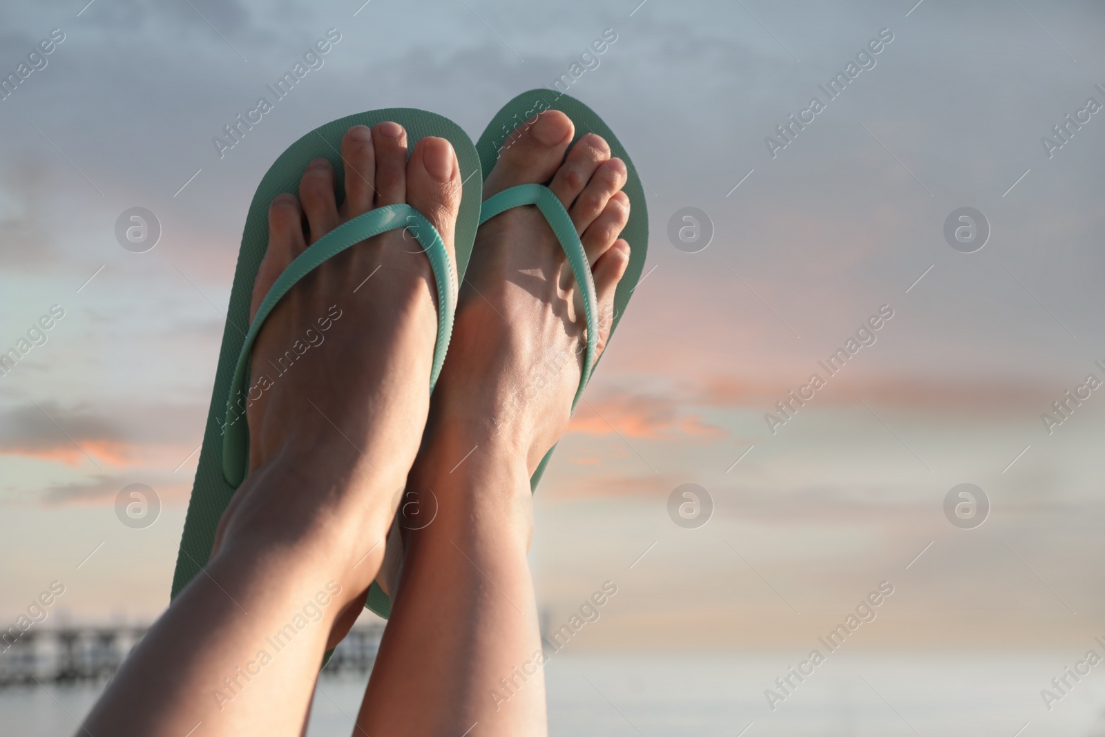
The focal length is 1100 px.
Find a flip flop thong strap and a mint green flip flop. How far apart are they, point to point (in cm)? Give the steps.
Flip flop thong strap: pixel (306, 266), depth ≈ 44.1 cm
Mint green flip flop: pixel (559, 226), depth ≈ 50.0 cm
Difference across the image ≈ 10.5 cm
Depth difference = 50.0 - 44.1 = 5.9 cm
Straight-line distance = √(difference across the image² + depth difference²) = √(10.5² + 5.9²) = 12.0 cm
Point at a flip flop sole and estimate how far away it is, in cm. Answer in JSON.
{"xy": [241, 293], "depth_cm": 46.9}
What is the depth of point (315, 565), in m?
0.313
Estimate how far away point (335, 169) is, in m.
0.467
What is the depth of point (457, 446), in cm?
40.2
